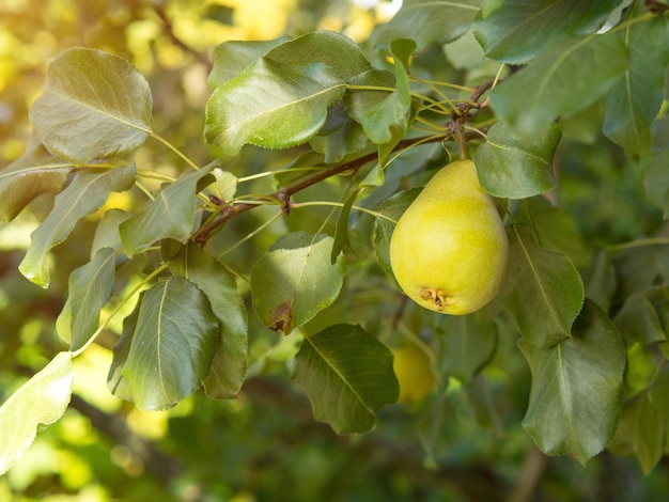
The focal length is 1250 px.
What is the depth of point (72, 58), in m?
0.682
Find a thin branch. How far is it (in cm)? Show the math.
Position in the image: (348, 166)
Edges: (195, 236), (492, 84)
Apparent span = sqrt((492 - 195)^2 + (236 - 84)^2) = 334 px
True span ≈ 18.0 cm
Depth = focal length * true span / apparent span = 1250 * 18.0 / 334 = 67.4 cm
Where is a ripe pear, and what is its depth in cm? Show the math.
Position in the image: (450, 244)
Edges: (446, 313), (457, 160)
Apparent span = sqrt((457 - 446)^2 + (313 - 160)^2) = 153 px
True span ≈ 7.7 cm
Depth = focal length * true span / apparent span = 1250 * 7.7 / 153 = 62.9 cm
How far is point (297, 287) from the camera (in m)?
0.672
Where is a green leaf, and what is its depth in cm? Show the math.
Position in the image: (576, 387)
Edges: (561, 453), (595, 306)
Apparent span = sqrt((595 - 561)^2 + (453 - 306)^2) = 151 px
True span ≈ 8.3 cm
Depth = focal length * true span / apparent span = 1250 * 8.3 / 151 = 68.7 cm
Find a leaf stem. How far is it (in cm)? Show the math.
Position in the image: (340, 205)
Edges: (291, 203), (395, 221)
Apparent span = sqrt((395 - 291)^2 + (221 - 203)^2) = 106 px
True span ≈ 6.1 cm
Depth = focal length * true span / apparent span = 1250 * 6.1 / 106 = 71.9 cm
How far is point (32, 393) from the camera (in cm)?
65.2
